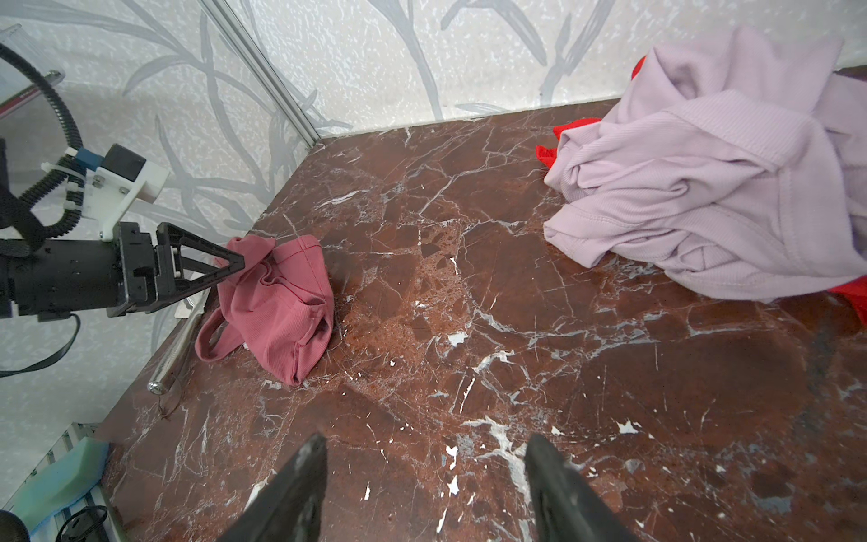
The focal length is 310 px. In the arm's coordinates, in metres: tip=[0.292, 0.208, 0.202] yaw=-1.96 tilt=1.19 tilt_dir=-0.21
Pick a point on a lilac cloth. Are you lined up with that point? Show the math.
Lilac cloth: at (715, 179)
Going straight down, the gripper lands at: (524, 499)
Gap right in the image ≈ 0.168 m
Gap up in the image ≈ 0.142 m
Image right, in the arm's axes = (cos(yaw), sin(yaw)) = (cos(-1.96), sin(-1.96)) = (-0.379, -0.925)
Image up, in the arm's axes = (-sin(yaw), cos(yaw)) = (0.925, -0.379)
Move = gap right × image right + gap up × image up = 0.168 × (-0.379, -0.925) + 0.142 × (0.925, -0.379) = (0.068, -0.209) m
Target = tip + move = (0.292, 0.208) + (0.068, -0.209) = (0.360, -0.001) m
Distance to move = √(0.068² + (-0.209)²) = 0.220 m
Lined up (within 0.02 m)? 0.220 ≥ 0.02, so no
